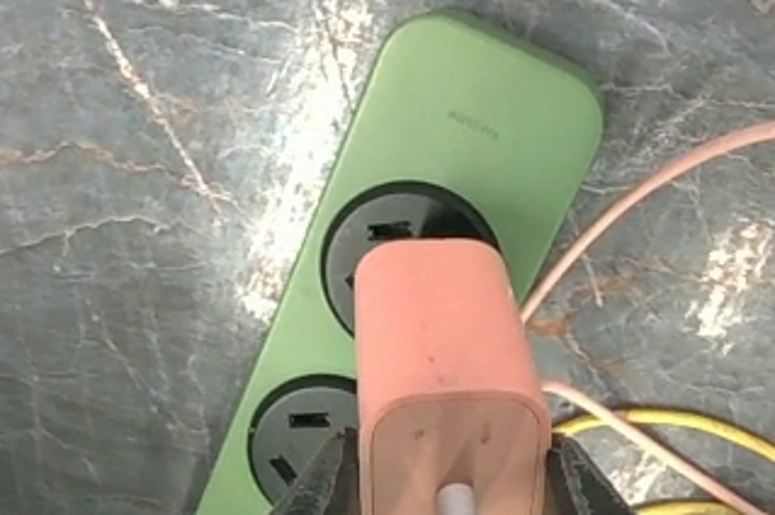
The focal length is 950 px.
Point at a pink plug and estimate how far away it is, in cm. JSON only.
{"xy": [445, 346], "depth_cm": 14.0}
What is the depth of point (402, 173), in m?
0.183
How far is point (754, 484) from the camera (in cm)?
22.7
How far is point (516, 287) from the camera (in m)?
0.189
